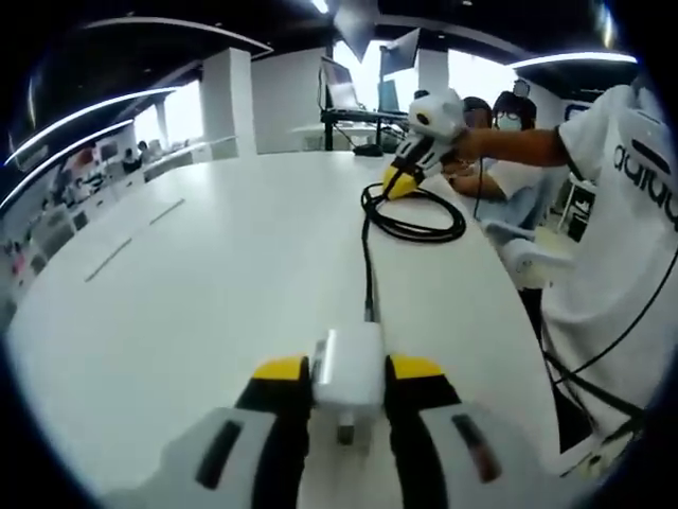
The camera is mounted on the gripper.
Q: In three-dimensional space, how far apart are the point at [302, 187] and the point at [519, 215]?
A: About 82.2 cm apart.
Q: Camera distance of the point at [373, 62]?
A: Approximately 294.5 cm.
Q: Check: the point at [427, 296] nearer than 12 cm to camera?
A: No
